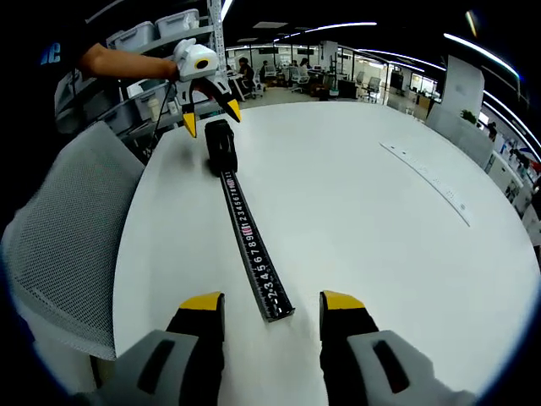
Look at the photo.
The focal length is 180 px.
<question>Of the point at (x=354, y=206) and the blade at (x=249, y=235), which has the smaller depth?</question>
<answer>the blade at (x=249, y=235)</answer>
<question>The point at (x=249, y=153) closer than 150 mm to the lens?</question>
<answer>no</answer>
<question>Depth reading at the point at (x=251, y=112)? I need it in mm.</question>
<answer>about 573 mm</answer>
<question>Distance of the point at (x=342, y=99) from the lens? I need it in mm.</question>
<answer>about 3749 mm</answer>
<question>Estimate the true distance between the blade at (x=249, y=235) and the point at (x=251, y=112). I need it in mm.</question>
<answer>about 537 mm</answer>
